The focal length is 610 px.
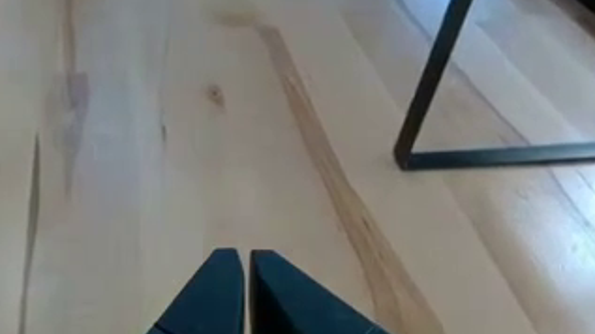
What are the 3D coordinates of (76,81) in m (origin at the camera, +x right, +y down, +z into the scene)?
(-0.108, -0.042, 0.288)

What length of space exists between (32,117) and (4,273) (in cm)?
8.9

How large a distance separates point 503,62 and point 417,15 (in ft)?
0.203

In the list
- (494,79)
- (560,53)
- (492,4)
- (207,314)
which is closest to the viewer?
(207,314)

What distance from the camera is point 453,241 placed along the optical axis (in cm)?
25.4

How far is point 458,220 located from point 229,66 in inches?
5.43

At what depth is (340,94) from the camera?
0.319 meters

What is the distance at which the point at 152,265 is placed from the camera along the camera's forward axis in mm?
214

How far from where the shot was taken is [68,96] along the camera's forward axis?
0.278 metres

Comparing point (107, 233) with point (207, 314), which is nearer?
point (207, 314)

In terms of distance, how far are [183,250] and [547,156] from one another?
0.184 meters

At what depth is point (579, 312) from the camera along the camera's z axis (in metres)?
0.238

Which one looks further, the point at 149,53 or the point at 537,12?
the point at 537,12

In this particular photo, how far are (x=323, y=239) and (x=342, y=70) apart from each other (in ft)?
0.413

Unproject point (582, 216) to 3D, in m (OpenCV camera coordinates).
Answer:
(0.118, 0.021, 0.280)

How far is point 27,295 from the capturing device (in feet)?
0.634

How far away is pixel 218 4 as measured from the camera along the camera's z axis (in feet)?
1.218

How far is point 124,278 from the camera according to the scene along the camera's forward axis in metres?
0.207

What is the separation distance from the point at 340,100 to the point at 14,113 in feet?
0.518

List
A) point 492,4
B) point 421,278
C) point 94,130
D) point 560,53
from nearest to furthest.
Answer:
point 421,278 → point 94,130 → point 560,53 → point 492,4

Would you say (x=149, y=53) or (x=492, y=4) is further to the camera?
(x=492, y=4)

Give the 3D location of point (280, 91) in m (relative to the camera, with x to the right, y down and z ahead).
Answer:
(-0.010, -0.038, 0.313)

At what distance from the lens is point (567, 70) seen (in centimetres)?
38.1
